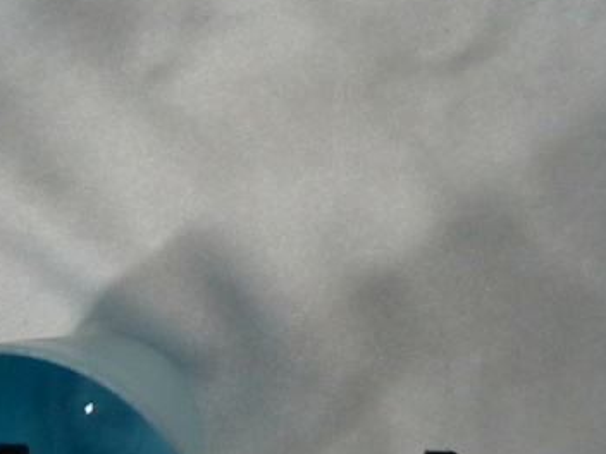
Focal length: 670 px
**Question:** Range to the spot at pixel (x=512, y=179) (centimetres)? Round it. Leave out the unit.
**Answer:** 21

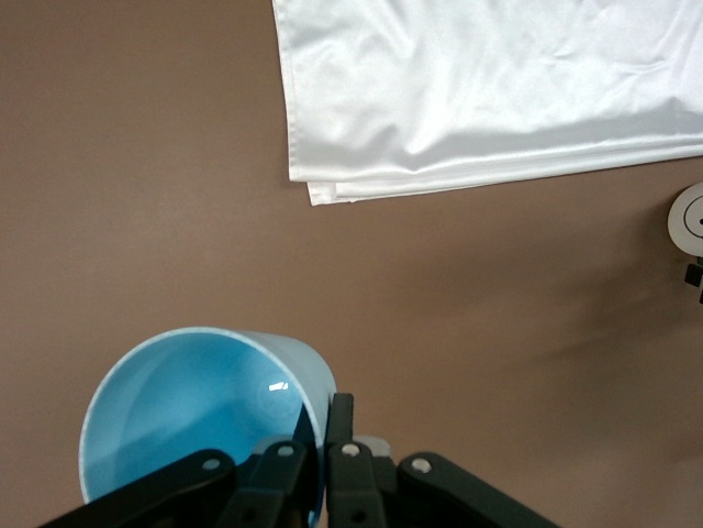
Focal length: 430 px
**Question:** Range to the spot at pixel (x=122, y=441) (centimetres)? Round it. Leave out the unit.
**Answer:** 15

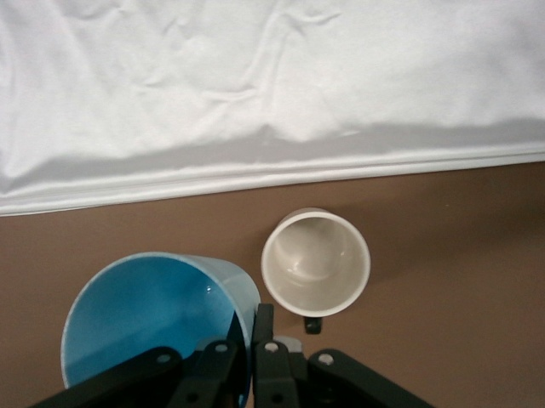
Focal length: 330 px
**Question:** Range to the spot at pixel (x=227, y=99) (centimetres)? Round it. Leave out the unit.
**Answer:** 36

